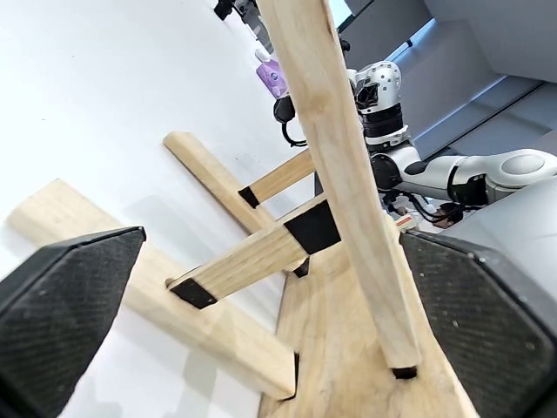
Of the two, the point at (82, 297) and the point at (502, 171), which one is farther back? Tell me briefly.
That's the point at (502, 171).
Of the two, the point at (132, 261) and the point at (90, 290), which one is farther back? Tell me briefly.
That's the point at (132, 261).
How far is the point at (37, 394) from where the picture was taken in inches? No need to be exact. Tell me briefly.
That's 3 inches.
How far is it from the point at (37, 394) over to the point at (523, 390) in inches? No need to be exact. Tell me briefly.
The distance is about 5 inches.
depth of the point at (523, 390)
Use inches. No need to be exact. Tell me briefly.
3 inches, roughly.
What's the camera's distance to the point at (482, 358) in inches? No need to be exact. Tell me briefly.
It's 3 inches away.
